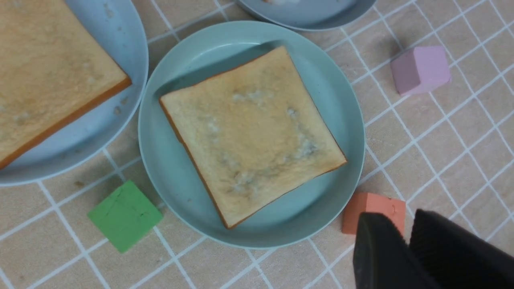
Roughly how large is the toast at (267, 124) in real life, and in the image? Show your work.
True size ≈ 11.4 cm
Endpoints: (193, 164), (312, 100)
Apparent size = √((312 - 193)² + (164 - 100)²) = 135 px
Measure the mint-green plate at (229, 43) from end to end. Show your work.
True size ≈ 18.6 cm
Endpoints: (251, 21), (251, 247)
Apparent size = 247 - 21 = 226 px
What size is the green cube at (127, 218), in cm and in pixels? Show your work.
True size ≈ 3.5 cm
Endpoints: (108, 196), (143, 236)
Apparent size = √((143 - 108)² + (236 - 196)²) = 53 px
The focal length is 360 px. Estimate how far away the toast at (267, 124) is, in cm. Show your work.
Distance from the camera = focal length × true size / apparent size = 360 × 11.4 / 135 = 30.4 cm
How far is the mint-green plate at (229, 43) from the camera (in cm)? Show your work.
Distance from the camera = focal length × true size / apparent size = 360 × 18.6 / 226 = 29.6 cm
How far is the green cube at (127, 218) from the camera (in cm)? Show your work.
Distance from the camera = focal length × true size / apparent size = 360 × 3.5 / 53 = 23.8 cm
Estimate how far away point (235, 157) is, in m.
0.282
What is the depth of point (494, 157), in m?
0.373
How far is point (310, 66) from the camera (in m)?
0.329
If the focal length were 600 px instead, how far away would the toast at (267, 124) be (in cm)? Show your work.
Distance from the camera = focal length × true size / apparent size = 600 × 11.4 / 135 = 50.7 cm
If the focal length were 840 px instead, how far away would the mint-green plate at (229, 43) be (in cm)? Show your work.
Distance from the camera = focal length × true size / apparent size = 840 × 18.6 / 226 = 69.1 cm
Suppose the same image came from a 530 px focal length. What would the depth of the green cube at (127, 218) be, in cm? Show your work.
Distance from the camera = focal length × true size / apparent size = 530 × 3.5 / 53 = 35.0 cm
